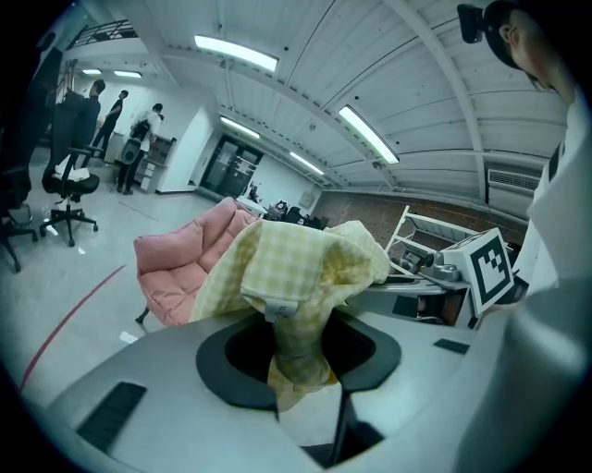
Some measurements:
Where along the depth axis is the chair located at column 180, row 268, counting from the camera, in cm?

62.0 cm

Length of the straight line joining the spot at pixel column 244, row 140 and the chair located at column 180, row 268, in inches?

211.0 in

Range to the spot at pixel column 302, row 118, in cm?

248.3 cm

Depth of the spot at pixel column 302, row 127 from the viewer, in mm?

2832 mm

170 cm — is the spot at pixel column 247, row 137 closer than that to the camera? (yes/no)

No

